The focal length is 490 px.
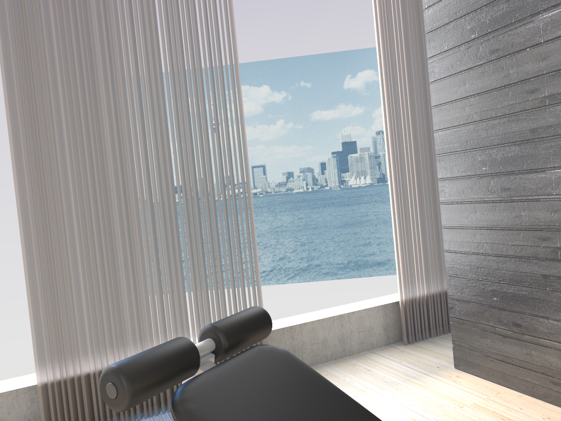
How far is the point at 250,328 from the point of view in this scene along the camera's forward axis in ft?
3.60

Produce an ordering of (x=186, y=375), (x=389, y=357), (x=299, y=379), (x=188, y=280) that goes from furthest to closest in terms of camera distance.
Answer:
(x=389, y=357), (x=188, y=280), (x=299, y=379), (x=186, y=375)

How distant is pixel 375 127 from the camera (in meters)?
31.3

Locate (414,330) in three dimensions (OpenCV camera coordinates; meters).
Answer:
(0.85, 0.76, 3.09)

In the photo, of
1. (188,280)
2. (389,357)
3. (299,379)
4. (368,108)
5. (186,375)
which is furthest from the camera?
(368,108)

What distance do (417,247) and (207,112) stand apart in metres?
30.2

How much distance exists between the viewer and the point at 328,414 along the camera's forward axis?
93 cm

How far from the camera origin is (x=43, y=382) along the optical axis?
2163 mm

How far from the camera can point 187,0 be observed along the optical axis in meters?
2.46

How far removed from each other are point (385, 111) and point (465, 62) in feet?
2.35

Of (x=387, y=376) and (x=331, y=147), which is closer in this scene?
(x=387, y=376)

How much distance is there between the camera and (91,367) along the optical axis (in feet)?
7.34

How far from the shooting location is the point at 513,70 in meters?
2.09

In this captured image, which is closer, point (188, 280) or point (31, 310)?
point (31, 310)

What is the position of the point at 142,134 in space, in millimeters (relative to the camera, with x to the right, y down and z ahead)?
(-669, -367, 2350)

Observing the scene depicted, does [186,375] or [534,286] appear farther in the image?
[534,286]

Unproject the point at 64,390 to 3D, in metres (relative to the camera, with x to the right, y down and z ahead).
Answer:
(-0.97, 0.81, 2.19)

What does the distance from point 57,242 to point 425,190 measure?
2.16 metres

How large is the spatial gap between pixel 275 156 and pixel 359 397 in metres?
29.8

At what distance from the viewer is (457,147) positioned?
2415mm

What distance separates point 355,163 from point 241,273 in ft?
96.9

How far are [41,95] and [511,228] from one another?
7.22 feet

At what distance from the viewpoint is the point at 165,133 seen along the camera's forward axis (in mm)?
2396
